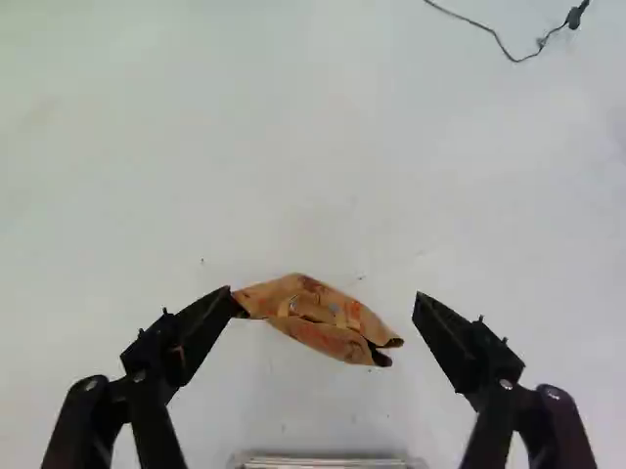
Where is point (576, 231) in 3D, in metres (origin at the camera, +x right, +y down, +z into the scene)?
(0.925, -0.053, 0.817)

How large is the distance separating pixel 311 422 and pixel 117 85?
141.7 cm

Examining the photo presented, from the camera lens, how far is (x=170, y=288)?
76.0 centimetres

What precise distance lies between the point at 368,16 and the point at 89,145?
122.0cm

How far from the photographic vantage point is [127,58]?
0.911 meters

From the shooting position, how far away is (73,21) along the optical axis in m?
0.952

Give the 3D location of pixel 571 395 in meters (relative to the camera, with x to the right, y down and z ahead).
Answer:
(0.815, 0.487, 0.720)

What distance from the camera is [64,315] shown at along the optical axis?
0.736 m

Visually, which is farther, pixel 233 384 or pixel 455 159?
pixel 455 159

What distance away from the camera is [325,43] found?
931 mm

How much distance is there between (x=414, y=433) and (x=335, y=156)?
94.4cm

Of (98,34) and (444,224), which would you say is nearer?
(444,224)

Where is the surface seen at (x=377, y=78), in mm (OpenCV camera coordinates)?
(220, -657, 907)

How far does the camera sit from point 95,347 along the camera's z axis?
2.370ft

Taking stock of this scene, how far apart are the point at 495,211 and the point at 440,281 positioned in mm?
332

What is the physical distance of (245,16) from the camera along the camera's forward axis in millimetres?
949

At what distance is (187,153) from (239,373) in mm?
779

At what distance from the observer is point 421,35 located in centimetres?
94.5

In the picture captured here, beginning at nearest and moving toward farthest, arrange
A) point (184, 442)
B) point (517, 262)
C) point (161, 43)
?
point (184, 442), point (517, 262), point (161, 43)

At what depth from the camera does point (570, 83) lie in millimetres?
918

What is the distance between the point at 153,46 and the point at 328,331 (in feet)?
4.245

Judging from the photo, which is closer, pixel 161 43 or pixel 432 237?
pixel 432 237

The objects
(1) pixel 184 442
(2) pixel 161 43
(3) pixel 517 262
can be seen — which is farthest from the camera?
(2) pixel 161 43
